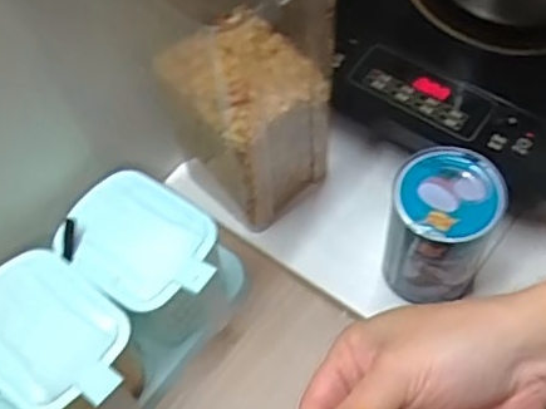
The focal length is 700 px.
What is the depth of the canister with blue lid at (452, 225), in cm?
51.4
